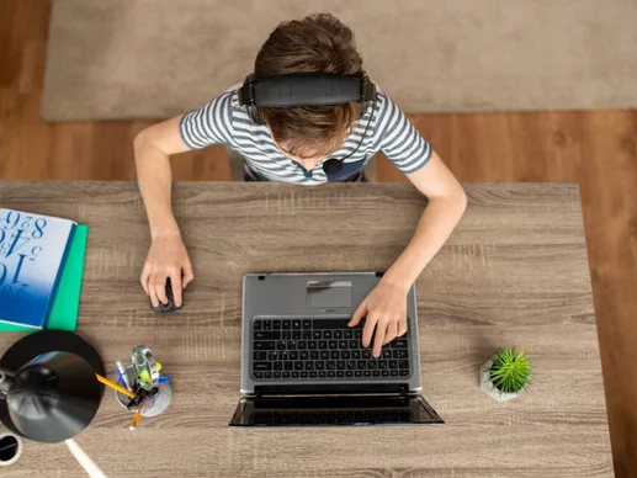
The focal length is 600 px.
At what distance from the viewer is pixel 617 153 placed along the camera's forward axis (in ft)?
7.12

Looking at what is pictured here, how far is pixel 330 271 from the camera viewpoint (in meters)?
1.20

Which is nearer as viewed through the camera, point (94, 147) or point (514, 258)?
point (514, 258)

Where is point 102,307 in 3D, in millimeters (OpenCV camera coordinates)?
(-422, 134, 1172)

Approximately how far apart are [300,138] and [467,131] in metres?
1.38

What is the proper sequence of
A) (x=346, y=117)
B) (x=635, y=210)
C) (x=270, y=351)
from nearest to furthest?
(x=346, y=117) < (x=270, y=351) < (x=635, y=210)

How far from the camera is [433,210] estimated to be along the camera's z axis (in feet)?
3.91

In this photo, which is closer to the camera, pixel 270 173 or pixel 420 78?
pixel 270 173

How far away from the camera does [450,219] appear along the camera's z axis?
46.7 inches

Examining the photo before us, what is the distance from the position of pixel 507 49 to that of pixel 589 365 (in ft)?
4.83

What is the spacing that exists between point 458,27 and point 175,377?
176 cm

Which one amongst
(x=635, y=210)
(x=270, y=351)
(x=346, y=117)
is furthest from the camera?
(x=635, y=210)

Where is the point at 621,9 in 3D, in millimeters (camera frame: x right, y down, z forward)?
(1170, -887, 2305)

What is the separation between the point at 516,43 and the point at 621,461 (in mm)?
1503

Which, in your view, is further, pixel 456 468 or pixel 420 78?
pixel 420 78

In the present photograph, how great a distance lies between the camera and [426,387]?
1123mm

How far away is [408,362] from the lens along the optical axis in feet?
3.69

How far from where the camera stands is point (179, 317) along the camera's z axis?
1.17m

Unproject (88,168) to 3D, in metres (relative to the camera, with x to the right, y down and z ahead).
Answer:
(-0.82, -0.25, 2.14)

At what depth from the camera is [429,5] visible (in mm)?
2294

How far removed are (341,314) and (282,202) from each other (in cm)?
27

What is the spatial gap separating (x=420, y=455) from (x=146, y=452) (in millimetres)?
498

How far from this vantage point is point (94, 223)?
1227mm
